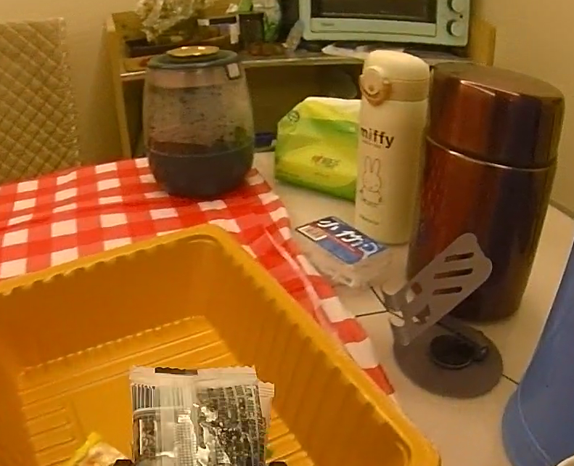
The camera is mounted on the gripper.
Operator: I need the depth offset of the spot at (36, 9) relative to the spot at (106, 352), please. Answer in cm.
Robot: By about 84.7 centimetres.
Operator: I need the depth offset of the spot at (26, 127) relative to the spot at (309, 161), please. Answer in cm.
Robot: By about 52.2 centimetres.
Operator: I need the depth offset of the spot at (387, 45) relative to the spot at (292, 220), please. Answer in cm.
Robot: By about 67.2 centimetres.
Operator: the depth at the spot at (326, 10) (cm)?
Robot: The spot at (326, 10) sits about 118.6 centimetres away.
Operator: The spot at (36, 9) is how far from the spot at (309, 161) (cm)?
Robot: About 102.4 centimetres apart.
